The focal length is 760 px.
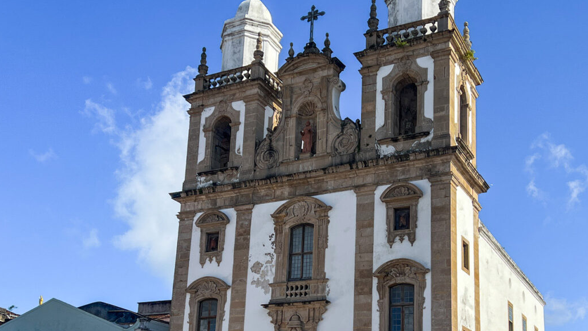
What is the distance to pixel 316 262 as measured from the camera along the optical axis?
2930 centimetres

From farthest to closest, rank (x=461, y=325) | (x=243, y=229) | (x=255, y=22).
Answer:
(x=255, y=22) > (x=243, y=229) > (x=461, y=325)

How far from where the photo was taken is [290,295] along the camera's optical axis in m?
29.3

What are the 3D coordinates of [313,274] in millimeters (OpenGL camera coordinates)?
(755, -4227, -29131)

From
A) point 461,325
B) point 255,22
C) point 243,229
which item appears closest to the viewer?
point 461,325

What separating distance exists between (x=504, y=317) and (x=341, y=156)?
1216 cm

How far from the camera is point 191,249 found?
3286 cm

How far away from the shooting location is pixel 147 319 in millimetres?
37621

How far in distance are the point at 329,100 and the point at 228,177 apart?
5.58 m

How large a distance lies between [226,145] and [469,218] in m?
12.0

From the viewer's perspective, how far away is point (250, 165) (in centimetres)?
3289

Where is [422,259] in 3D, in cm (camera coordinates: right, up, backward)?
(470, -345, -2736)

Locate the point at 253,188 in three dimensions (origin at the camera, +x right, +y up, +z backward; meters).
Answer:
(-1.69, -0.98, -32.12)

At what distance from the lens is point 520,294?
39.8 meters

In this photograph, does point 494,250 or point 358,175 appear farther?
point 494,250

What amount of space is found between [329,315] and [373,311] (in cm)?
179

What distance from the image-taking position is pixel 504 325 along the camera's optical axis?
35.3m

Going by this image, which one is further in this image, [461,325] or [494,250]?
[494,250]

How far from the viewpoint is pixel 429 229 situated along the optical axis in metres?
27.6

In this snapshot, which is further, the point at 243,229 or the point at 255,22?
the point at 255,22

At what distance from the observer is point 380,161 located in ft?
96.2

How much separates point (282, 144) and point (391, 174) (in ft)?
18.2

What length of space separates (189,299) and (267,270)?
12.8 feet
